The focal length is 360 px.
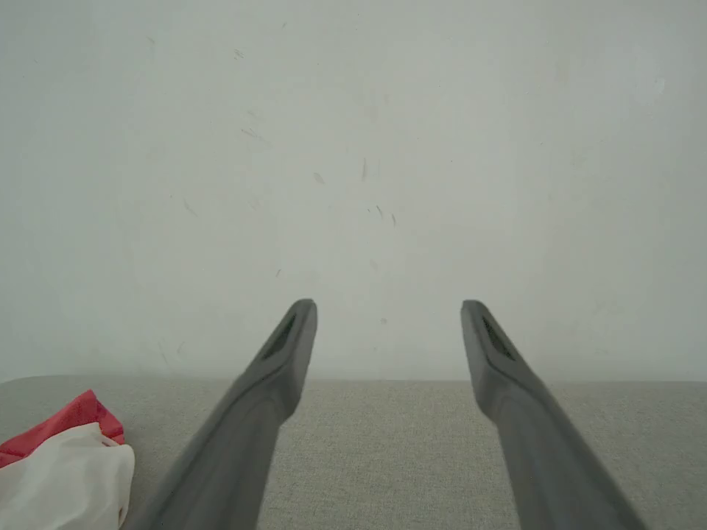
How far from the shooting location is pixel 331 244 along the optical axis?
50.2 cm

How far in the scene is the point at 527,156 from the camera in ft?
1.323

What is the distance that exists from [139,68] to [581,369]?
2.351 feet

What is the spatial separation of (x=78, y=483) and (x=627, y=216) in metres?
0.575

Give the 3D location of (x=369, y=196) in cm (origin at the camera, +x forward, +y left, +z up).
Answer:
(46.6, -2.0, 8.7)

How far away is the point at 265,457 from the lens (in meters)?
0.075

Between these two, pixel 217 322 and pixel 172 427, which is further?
pixel 217 322

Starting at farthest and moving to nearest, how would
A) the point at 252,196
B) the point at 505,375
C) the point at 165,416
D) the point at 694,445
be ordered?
the point at 252,196
the point at 165,416
the point at 694,445
the point at 505,375

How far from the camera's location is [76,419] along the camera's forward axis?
36.2 cm

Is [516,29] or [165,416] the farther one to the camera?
[165,416]

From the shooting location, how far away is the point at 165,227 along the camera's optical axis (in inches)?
21.80

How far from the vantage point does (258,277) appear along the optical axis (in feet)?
1.800

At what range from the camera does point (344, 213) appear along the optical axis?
1.581ft

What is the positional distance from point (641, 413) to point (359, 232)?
0.377 meters

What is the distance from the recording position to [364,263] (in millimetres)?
501

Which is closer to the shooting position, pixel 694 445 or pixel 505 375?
pixel 505 375

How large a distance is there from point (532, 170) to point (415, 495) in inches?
14.08

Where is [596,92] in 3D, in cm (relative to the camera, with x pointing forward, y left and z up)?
(36.4, -26.3, 18.9)

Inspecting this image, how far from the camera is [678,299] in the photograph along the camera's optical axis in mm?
413

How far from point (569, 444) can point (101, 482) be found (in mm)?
337

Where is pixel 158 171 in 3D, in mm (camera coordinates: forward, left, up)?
(525, 269, 130)

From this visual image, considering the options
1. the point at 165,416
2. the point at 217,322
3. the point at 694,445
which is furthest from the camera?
the point at 217,322

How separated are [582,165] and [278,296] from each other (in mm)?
437
